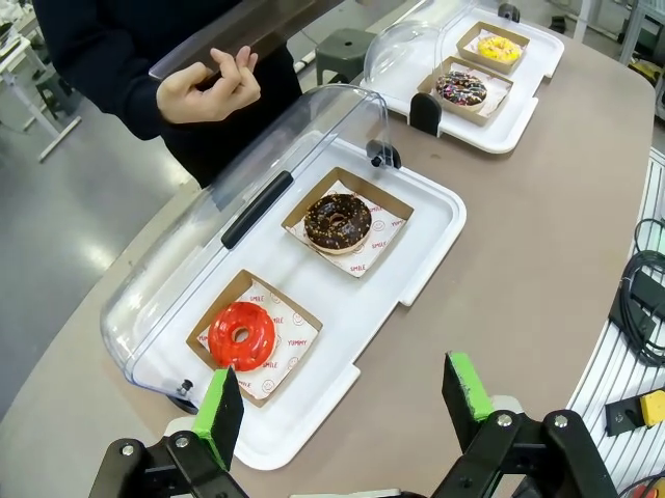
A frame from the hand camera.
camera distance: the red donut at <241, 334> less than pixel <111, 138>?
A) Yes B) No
A) Yes
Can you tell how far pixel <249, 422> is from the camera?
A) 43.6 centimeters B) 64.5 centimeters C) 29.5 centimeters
A) 43.6 centimeters
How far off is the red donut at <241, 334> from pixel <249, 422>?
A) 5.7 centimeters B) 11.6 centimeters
B) 11.6 centimeters
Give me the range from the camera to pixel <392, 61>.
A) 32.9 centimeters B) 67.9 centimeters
B) 67.9 centimeters
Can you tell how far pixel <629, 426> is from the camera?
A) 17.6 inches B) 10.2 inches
A) 17.6 inches
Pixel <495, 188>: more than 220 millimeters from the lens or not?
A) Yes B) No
A) Yes
